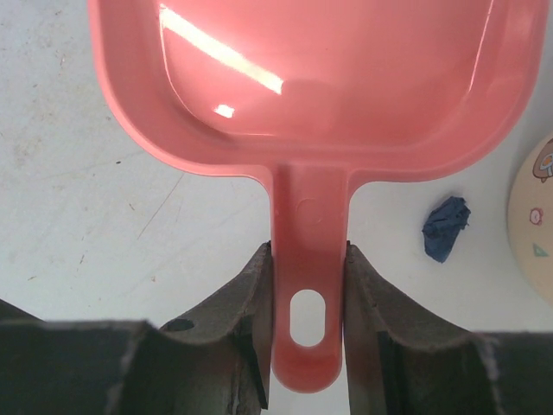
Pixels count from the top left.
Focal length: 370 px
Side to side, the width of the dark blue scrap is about 32 millimeters.
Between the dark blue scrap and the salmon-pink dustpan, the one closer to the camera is the salmon-pink dustpan.
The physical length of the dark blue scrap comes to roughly 63 millimeters.
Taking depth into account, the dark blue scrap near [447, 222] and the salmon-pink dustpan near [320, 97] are 240 millimeters apart.
